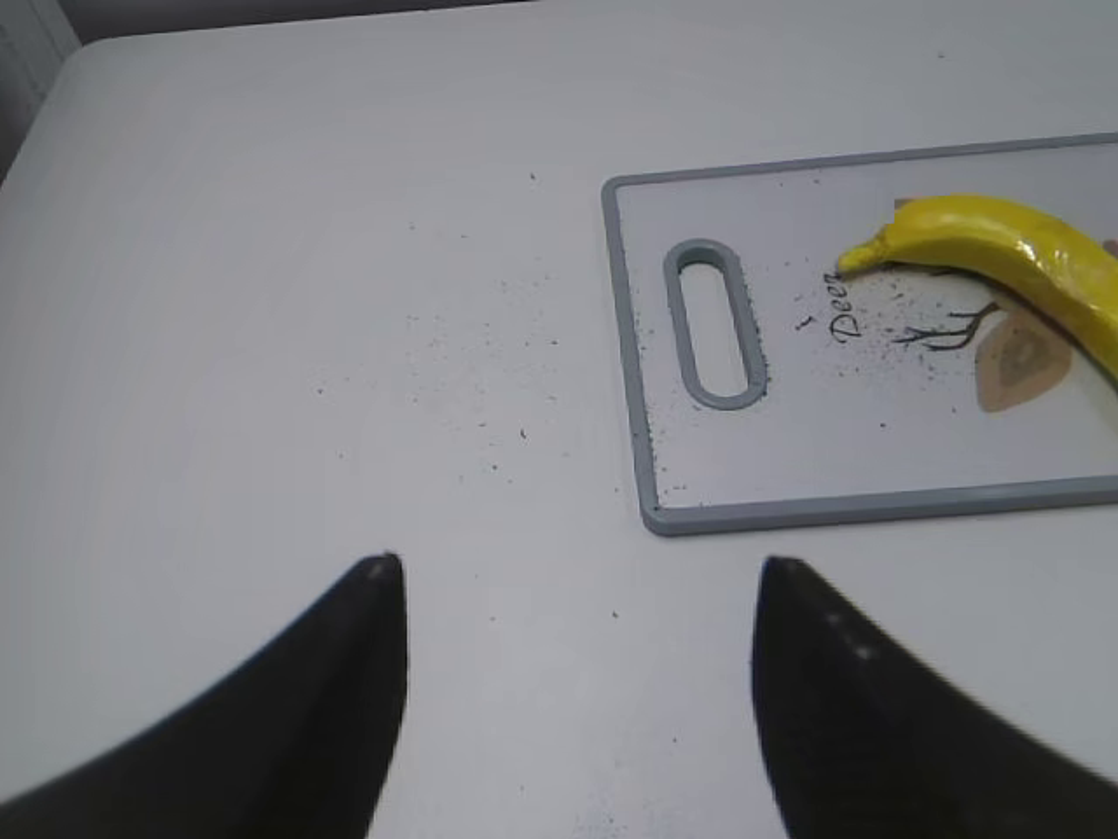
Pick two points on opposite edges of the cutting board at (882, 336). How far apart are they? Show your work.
Real size ~ 20.5 cm
Edge pixels: (623, 358), (1044, 323)
Size in pixels = sqrt((1044 - 623)**2 + (358 - 323)**2) = 422 px
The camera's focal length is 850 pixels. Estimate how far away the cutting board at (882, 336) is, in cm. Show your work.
Depth = focal length * real size / size in pixels = 850 * 20.5 / 422 = 41.3 cm
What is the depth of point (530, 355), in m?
0.436
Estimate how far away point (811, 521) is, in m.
0.370
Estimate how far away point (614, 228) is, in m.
0.480
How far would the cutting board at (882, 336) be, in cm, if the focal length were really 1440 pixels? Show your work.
Depth = focal length * real size / size in pixels = 1440 * 20.5 / 422 = 70.0 cm
